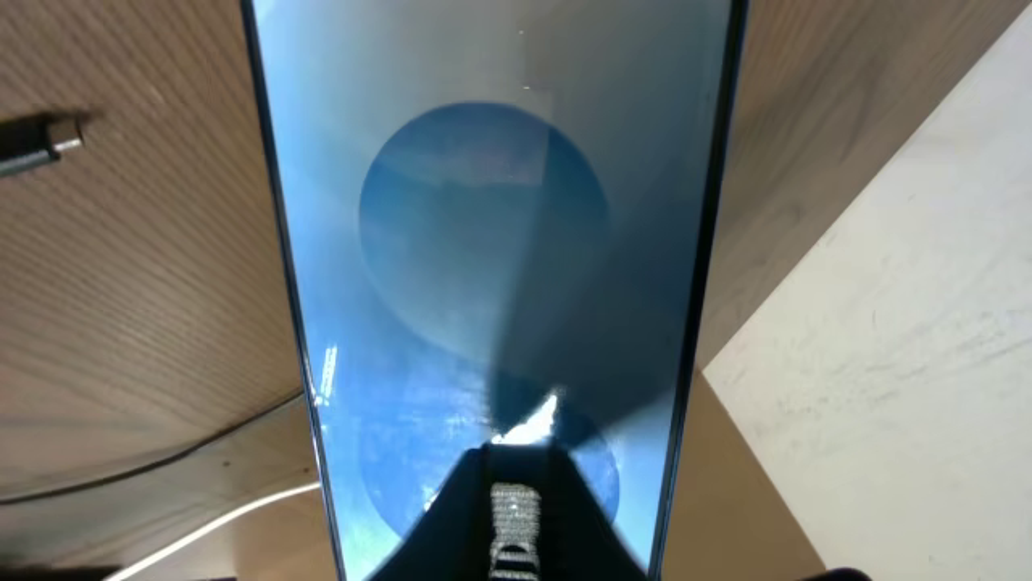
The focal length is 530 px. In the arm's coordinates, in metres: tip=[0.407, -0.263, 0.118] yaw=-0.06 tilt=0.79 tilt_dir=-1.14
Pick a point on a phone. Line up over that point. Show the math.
Phone: pixel (495, 131)
Where the gripper would land: (482, 405)
Gap right in the image ≈ 0.019 m
Gap up in the image ≈ 0.034 m
Image right, in the arm's axes = (cos(yaw), sin(yaw)) = (cos(-0.06), sin(-0.06)) = (0.998, -0.060)
Image up, in the arm's axes = (-sin(yaw), cos(yaw)) = (0.060, 0.998)
Move = gap right · image right + gap up · image up = 0.019 · (0.998, -0.060) + 0.034 · (0.060, 0.998) = (0.021, 0.033) m
New position = tip + move = (0.407, -0.263) + (0.021, 0.033) = (0.428, -0.230) m
Distance to move = √(0.021² + 0.033²) = 0.039 m
Lined up before moving (within 0.02 m)? 0.039 ≥ 0.02, so no
